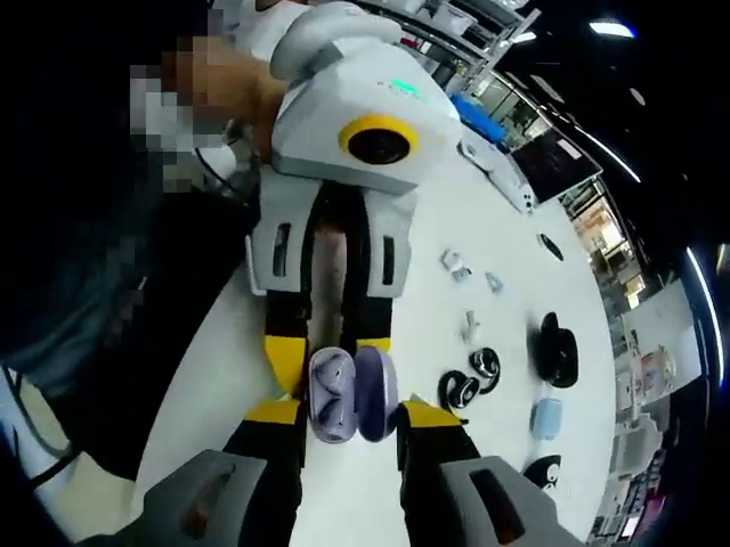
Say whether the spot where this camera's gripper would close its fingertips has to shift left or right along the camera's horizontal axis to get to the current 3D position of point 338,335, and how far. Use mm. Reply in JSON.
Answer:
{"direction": "left", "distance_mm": 23}

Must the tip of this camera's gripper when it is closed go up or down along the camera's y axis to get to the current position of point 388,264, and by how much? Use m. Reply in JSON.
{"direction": "up", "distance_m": 0.068}

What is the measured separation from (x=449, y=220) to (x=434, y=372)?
0.193 m

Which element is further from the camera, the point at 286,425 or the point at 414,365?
the point at 414,365

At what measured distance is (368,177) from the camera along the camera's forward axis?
0.328 feet

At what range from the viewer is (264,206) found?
0.105 meters

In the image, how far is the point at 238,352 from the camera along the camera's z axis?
130mm

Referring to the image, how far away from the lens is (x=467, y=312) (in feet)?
0.713

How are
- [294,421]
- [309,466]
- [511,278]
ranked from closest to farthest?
[294,421], [309,466], [511,278]

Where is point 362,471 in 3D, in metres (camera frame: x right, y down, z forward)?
(0.004, 0.118, 0.123)

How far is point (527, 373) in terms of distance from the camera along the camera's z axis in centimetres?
22.3

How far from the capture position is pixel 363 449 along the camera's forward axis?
5.15 inches

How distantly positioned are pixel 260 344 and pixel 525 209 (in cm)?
57.3

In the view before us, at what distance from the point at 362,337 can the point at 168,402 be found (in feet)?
0.411

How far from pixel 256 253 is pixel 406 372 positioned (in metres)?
0.130

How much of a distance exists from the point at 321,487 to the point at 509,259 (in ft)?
1.186

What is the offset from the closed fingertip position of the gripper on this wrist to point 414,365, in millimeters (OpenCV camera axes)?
(33, 3, 45)

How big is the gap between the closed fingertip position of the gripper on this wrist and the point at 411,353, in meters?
0.057

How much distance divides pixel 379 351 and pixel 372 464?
89mm

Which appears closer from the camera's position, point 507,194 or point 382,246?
point 382,246

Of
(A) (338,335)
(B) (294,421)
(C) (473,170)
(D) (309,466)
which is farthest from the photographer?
(C) (473,170)

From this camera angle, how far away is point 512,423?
7.22 inches

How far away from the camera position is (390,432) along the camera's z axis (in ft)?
0.304

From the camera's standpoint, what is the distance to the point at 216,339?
128 mm

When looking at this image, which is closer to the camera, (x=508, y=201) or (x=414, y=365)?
(x=414, y=365)

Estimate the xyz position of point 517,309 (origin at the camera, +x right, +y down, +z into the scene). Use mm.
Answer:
(210, 27, 262)

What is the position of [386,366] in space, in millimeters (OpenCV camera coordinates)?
(13, 35, 103)
